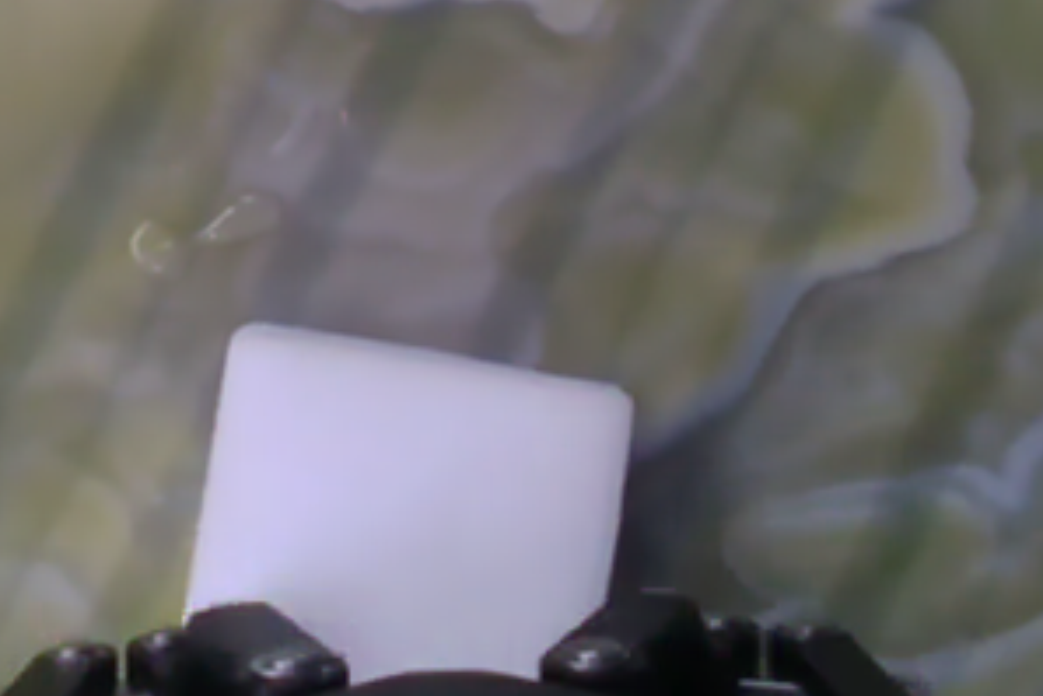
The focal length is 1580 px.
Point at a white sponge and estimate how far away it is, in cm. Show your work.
Location: (418, 470)
Edge pixels: (209, 484), (609, 552)
Apparent span = sqrt((609 - 209)^2 + (552 - 484)^2) = 406 px
Actual span: about 6.8 cm
Depth = focal length * actual span / apparent span = 1580 * 6.8 / 406 = 26.5 cm
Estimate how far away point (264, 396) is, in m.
0.266
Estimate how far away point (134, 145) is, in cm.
29.3
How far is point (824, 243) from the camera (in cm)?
29.2
